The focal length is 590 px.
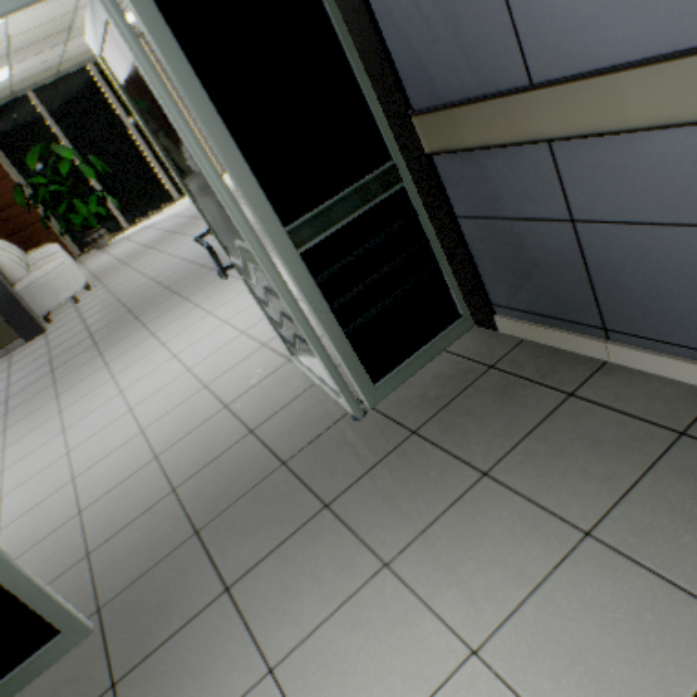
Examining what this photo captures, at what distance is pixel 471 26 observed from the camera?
1959 mm

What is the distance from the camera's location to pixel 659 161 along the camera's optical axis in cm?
164

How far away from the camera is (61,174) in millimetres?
13617

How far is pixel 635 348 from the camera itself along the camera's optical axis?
2181 millimetres

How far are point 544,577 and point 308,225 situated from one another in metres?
1.72

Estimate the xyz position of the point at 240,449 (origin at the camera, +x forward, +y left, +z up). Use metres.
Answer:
(3.24, 0.57, -0.55)

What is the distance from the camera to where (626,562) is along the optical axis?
1588mm

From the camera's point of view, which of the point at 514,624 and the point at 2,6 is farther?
the point at 2,6

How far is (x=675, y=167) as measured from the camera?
1609 millimetres

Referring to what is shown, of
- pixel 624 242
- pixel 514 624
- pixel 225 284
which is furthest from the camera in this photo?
pixel 225 284

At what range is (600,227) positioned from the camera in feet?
6.51

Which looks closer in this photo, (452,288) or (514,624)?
(514,624)

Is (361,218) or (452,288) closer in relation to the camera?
(361,218)

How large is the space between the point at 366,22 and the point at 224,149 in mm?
751

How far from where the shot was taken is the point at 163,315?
21.0 feet

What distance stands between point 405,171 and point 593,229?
103 cm

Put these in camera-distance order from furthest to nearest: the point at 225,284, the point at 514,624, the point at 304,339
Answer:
the point at 225,284, the point at 304,339, the point at 514,624

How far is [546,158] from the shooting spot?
201cm

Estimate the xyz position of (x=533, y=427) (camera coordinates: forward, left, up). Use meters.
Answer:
(2.25, -0.74, -0.32)

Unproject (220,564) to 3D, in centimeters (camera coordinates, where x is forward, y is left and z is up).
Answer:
(250, 52, -91)

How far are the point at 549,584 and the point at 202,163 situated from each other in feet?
6.37

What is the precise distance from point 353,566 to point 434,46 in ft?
6.29

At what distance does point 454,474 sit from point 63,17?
9.64 m
